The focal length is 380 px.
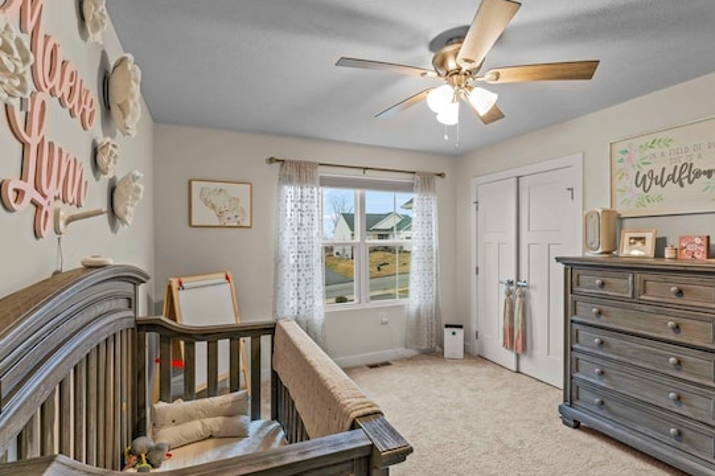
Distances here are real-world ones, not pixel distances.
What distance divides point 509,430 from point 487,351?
5.11 ft

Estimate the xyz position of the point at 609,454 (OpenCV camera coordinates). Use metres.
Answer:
(1.57, 1.34, 2.24)

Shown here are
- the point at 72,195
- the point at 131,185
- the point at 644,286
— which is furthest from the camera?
the point at 644,286

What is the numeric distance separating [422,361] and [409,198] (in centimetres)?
180

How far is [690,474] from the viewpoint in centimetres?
193

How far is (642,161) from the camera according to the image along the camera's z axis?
2.61 metres

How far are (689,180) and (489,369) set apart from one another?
2.35 metres

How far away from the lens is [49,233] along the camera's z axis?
1117 millimetres

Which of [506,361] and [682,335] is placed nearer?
[682,335]

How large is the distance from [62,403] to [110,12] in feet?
5.18

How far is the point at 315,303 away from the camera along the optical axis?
146 inches

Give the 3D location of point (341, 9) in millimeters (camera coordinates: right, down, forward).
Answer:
(-62, -965, 1644)

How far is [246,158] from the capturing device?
3.58m

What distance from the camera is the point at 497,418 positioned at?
2.74 meters

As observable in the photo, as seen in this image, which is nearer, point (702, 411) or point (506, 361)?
point (702, 411)

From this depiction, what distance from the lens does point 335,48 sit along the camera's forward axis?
1969mm

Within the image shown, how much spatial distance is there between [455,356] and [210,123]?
3337 millimetres

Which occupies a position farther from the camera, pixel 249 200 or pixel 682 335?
pixel 249 200

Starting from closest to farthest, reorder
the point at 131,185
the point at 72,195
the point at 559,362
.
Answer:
the point at 72,195 < the point at 131,185 < the point at 559,362

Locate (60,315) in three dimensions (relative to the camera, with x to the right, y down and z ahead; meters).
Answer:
(-0.74, 0.19, 0.99)

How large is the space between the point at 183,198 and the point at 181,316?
1.04 m

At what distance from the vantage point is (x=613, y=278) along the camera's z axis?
2.36m

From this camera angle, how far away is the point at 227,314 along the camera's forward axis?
3236mm
